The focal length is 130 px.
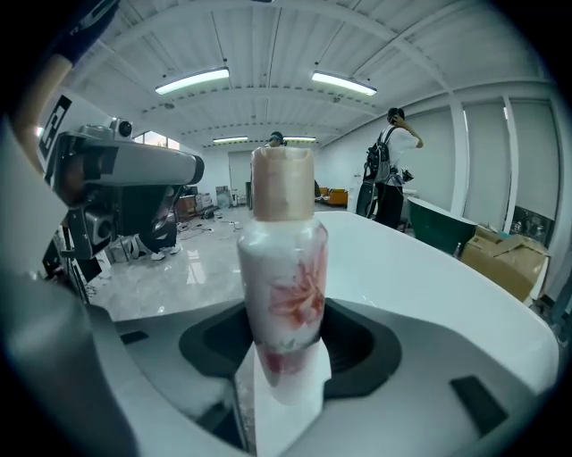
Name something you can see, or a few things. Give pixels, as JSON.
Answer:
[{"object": "beige cap", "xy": [283, 187]}]

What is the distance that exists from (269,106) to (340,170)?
3.421 m

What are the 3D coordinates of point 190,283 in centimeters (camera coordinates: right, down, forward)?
(-96.8, 52.0, 113.0)

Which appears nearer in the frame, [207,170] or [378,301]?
[378,301]

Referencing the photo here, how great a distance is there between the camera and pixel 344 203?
4872 millimetres

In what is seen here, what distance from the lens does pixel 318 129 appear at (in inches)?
163.44

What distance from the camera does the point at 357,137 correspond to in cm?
362.0

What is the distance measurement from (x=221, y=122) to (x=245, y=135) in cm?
100.7

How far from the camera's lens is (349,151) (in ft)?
13.520

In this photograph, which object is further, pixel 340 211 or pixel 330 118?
pixel 330 118

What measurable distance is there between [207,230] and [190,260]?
132.0 cm

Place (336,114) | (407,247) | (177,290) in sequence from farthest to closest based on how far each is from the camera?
(336,114) > (177,290) > (407,247)

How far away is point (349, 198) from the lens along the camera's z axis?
3.991 metres

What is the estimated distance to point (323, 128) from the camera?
4124 mm

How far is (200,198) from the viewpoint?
5141 millimetres

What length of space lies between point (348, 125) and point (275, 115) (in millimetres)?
2468

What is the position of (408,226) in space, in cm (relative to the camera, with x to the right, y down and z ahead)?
(259.8, -11.3, 231.7)

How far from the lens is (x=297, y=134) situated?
4.330 metres
